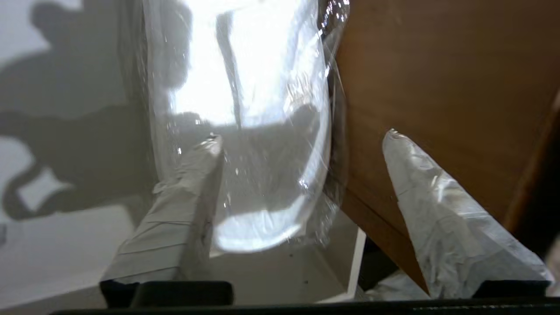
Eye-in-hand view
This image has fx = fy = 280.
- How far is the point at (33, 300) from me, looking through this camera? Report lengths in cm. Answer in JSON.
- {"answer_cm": 40.0}
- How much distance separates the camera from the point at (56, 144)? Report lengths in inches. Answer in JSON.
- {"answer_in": 13.0}
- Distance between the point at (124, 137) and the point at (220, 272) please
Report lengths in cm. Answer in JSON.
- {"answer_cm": 26.9}
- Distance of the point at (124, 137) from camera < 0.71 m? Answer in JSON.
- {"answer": true}
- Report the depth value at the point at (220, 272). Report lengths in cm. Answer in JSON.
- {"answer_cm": 47.7}
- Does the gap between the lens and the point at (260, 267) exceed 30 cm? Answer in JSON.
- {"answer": true}
